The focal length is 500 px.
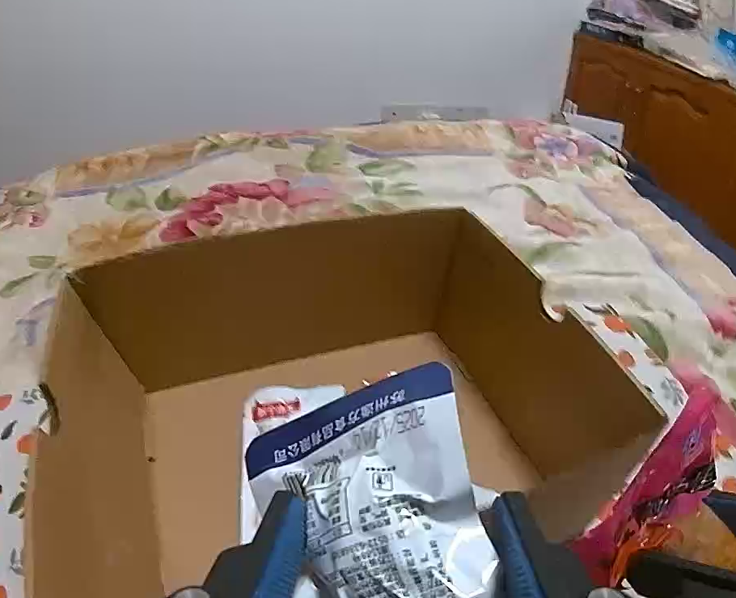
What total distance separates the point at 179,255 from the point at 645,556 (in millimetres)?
321

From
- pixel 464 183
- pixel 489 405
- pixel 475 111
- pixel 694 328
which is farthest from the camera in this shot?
pixel 475 111

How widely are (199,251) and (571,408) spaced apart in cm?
27.1

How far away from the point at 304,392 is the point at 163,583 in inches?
6.86

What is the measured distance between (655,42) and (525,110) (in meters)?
0.644

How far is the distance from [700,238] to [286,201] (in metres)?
0.729

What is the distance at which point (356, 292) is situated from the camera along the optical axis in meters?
0.402

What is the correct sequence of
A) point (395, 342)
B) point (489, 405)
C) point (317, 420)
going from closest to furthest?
point (317, 420), point (489, 405), point (395, 342)

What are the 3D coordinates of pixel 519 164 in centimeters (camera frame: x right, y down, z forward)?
(28.4, -26.5, 90.4)

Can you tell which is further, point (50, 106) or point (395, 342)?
point (50, 106)

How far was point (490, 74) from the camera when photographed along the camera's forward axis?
1.754 metres

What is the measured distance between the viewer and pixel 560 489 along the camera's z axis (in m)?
0.199

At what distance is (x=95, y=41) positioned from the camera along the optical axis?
126.8 centimetres

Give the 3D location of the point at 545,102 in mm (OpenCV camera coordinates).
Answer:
(716, -845, 1876)

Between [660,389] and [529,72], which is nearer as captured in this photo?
[660,389]

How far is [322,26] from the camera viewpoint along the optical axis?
4.916 feet

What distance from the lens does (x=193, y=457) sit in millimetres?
333

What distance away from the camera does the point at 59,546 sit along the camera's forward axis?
16.9cm

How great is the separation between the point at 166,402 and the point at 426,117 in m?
1.669

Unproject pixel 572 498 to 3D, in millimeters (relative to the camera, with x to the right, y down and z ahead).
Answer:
(101, 97, 217)

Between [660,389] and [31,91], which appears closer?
[660,389]

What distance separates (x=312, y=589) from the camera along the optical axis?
0.106 metres

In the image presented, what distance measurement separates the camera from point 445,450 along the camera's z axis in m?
0.112
